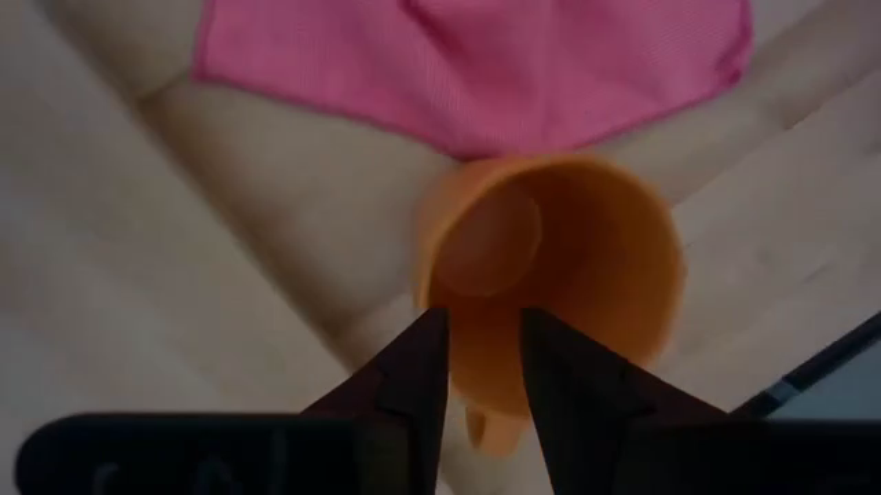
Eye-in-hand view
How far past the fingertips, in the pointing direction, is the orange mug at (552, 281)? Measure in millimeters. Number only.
99
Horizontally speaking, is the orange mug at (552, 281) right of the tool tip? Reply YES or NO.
YES
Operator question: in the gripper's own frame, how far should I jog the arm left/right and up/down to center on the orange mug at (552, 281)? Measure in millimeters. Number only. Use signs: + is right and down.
[41, 30]
